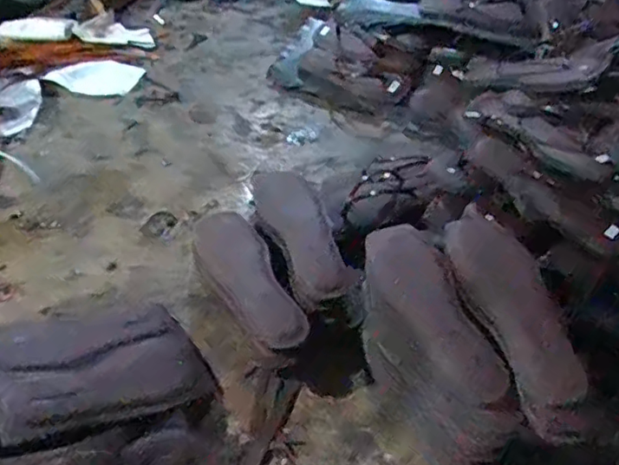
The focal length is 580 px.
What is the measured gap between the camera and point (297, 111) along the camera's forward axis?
45.11 inches

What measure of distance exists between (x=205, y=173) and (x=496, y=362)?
586 millimetres

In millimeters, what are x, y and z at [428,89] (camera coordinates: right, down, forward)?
(237, -283, 1158)

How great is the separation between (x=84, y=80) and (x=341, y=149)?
0.530m

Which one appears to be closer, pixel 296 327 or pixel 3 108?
pixel 296 327

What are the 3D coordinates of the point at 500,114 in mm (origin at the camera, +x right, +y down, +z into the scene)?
(303, -187, 924)

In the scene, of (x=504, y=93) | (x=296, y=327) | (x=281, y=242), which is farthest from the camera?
(x=504, y=93)

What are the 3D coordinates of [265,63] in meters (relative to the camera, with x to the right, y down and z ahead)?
(-0.096, -0.368, 1.274)

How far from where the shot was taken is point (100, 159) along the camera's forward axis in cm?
103.5

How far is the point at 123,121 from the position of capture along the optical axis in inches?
43.15

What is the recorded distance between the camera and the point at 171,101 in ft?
3.776

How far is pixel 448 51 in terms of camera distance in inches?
44.46

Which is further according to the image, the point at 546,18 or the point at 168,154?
the point at 546,18

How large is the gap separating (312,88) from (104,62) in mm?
429

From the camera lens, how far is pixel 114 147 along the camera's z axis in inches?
41.76

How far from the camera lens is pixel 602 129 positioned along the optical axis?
803 millimetres

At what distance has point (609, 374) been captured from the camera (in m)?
0.683

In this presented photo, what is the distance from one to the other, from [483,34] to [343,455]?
0.890 m

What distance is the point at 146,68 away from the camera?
1.228 m

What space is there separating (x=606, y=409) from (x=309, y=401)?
35.6 centimetres

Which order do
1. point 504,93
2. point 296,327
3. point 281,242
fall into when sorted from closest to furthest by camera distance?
point 296,327
point 281,242
point 504,93

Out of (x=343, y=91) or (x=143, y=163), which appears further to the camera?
(x=343, y=91)

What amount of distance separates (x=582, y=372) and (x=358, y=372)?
0.266 meters
